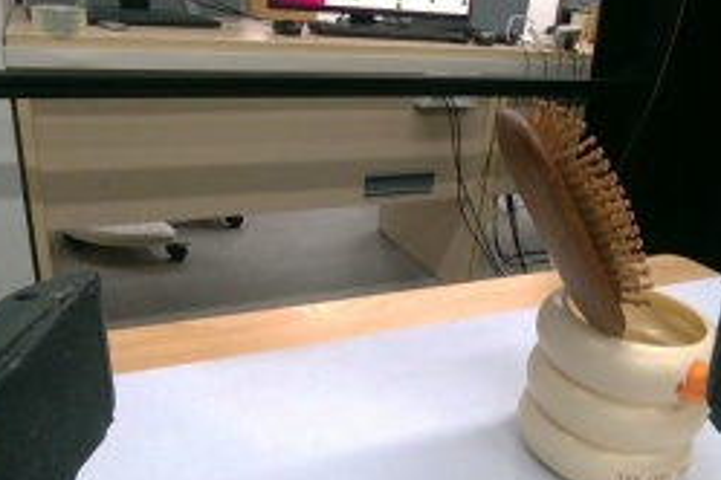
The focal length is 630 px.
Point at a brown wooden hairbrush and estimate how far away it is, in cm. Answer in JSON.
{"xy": [568, 189], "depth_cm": 29.9}
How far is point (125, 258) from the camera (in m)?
1.99
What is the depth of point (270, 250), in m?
2.12
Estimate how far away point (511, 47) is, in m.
1.69
